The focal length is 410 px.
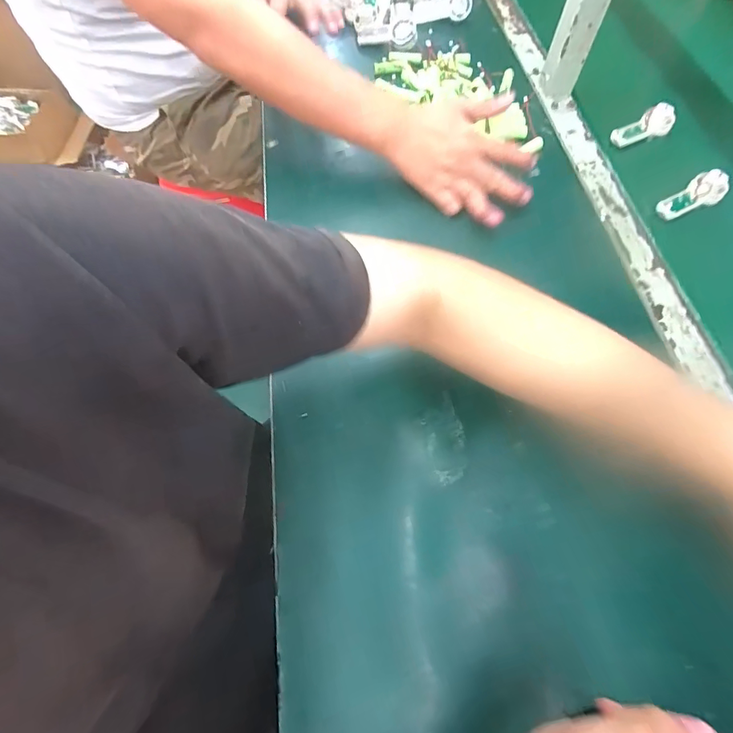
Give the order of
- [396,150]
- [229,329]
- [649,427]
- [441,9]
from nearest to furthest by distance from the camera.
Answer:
1. [229,329]
2. [649,427]
3. [396,150]
4. [441,9]

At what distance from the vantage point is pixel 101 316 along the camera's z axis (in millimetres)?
156

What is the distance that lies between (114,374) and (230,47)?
0.428 m

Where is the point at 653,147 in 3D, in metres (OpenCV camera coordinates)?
(0.524, -0.399, 0.743)

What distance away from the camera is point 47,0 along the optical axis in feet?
1.888

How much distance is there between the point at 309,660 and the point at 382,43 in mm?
802

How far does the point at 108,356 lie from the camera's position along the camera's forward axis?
0.164 meters

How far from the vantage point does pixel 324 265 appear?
0.236 meters

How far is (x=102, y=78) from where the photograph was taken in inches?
26.62

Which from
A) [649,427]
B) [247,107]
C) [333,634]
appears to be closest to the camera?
[649,427]

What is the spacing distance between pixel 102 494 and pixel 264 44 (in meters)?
0.452

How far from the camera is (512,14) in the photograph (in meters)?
0.702

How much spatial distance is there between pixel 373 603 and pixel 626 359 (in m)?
0.265

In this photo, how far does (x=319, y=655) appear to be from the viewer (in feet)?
1.020

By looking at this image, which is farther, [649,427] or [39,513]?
[649,427]

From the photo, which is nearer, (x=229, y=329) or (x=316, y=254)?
(x=229, y=329)

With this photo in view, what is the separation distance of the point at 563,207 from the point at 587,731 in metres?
0.512

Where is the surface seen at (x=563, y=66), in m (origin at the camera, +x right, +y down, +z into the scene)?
(0.268, -0.408, 0.552)

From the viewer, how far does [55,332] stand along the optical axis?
147 millimetres

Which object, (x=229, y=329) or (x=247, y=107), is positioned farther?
(x=247, y=107)

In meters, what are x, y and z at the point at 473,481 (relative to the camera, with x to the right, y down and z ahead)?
(0.093, 0.100, 0.353)

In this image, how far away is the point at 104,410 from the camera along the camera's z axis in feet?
0.574

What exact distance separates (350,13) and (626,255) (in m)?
0.580
